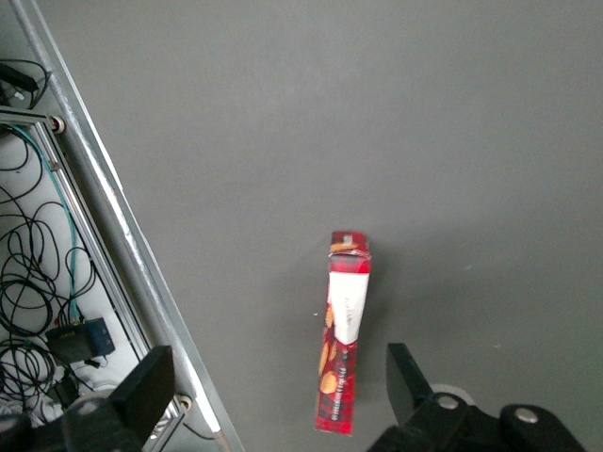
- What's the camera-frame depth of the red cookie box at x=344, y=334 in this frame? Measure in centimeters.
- Its depth is about 38.3 cm.
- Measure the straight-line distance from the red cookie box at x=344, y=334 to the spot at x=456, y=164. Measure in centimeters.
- I get 23.7 cm.
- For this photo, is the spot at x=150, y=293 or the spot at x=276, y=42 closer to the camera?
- The spot at x=276, y=42 is nearer.
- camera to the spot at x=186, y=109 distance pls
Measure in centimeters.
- That's 46.2 cm.
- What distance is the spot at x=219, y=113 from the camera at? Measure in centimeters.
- The camera is 45.7 cm from the spot at x=219, y=113.
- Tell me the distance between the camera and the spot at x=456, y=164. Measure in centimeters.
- 42.9 cm from the camera.
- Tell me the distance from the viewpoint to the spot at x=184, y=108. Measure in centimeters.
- It's 46.2 cm away.
